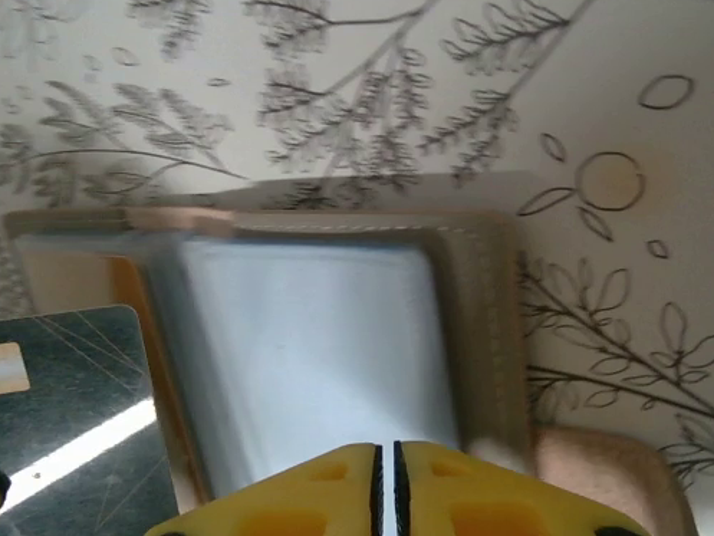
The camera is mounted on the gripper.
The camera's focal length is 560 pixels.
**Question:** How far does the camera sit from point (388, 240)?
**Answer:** 3.6in, roughly.

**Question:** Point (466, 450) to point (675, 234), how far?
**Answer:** approx 1.9in

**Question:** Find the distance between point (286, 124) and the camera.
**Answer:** 4.2in from the camera.

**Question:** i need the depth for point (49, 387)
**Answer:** Close to 4.8in.

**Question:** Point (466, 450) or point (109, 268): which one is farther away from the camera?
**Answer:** point (109, 268)

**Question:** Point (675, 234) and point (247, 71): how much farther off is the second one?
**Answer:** 1.3in more distance.

